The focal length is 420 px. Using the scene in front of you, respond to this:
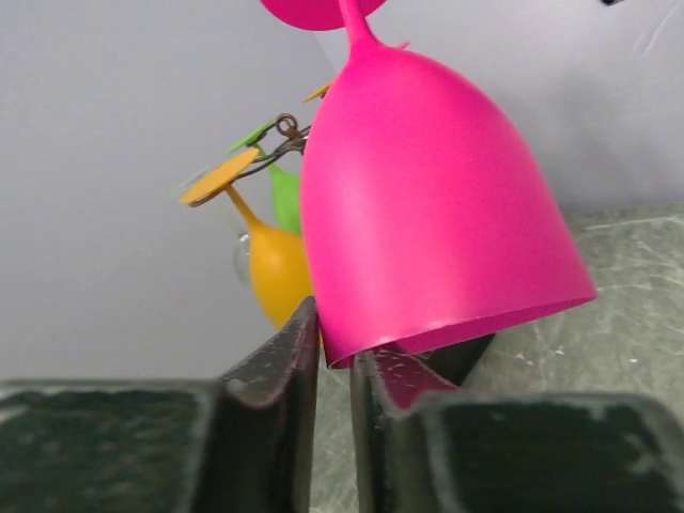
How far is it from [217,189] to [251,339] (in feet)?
1.353

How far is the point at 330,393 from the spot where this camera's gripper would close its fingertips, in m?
0.465

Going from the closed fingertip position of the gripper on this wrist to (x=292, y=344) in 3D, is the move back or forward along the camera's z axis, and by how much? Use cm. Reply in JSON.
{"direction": "back", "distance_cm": 4.7}

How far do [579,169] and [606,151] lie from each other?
45mm

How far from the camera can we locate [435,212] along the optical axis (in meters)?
0.112

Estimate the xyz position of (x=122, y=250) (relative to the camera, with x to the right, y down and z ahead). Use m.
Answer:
(-0.291, -0.012, 0.555)

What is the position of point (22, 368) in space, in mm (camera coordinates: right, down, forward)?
(-372, 127, 484)

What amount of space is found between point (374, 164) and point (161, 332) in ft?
1.807

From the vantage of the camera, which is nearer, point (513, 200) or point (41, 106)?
point (513, 200)

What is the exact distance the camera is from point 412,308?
10.7cm

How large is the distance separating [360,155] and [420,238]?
1.31 inches

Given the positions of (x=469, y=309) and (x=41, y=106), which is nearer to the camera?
(x=469, y=309)

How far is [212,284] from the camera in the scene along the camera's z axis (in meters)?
0.638

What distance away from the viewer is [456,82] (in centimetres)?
13.7

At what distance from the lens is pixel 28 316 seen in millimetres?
487

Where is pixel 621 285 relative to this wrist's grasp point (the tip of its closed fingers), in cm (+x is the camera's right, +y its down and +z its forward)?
(31.7, 1.1, 32.1)

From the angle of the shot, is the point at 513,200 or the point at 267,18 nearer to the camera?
the point at 513,200

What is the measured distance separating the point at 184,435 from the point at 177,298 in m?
0.615

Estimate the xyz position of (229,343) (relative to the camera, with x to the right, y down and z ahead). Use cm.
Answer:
(-17.5, 13.2, 65.6)

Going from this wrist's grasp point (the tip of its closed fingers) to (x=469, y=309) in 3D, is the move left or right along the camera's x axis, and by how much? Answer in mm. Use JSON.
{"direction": "right", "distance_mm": 31}

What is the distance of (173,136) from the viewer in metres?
0.594

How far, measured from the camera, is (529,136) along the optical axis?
630 millimetres

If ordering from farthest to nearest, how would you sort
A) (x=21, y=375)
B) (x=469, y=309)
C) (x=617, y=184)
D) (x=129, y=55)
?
(x=617, y=184)
(x=129, y=55)
(x=21, y=375)
(x=469, y=309)

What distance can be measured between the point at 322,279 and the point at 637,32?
0.554 metres

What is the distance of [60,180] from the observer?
1.664 ft

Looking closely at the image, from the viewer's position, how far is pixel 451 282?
0.346ft

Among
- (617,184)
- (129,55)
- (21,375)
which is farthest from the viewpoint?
(617,184)
